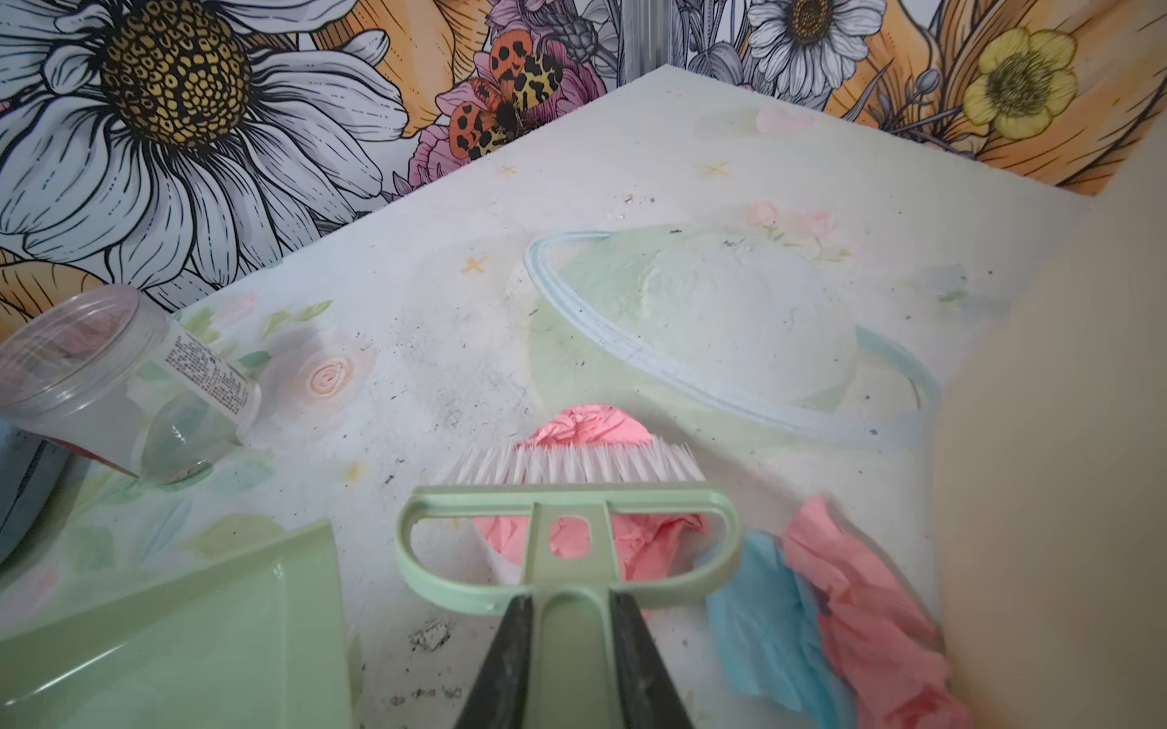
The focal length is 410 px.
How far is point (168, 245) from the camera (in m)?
0.366
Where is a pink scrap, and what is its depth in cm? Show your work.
Pixel: (873, 626)
Endpoints: (823, 645), (915, 603)
Span in pixels = √((915 - 823)² + (645 - 603)²) = 101 px
Physical span ≈ 3.7 cm
Distance = focal length × physical span / span in pixels = 410 × 3.7 / 101 = 15.0 cm
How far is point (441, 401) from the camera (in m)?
0.256
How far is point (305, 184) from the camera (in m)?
0.396
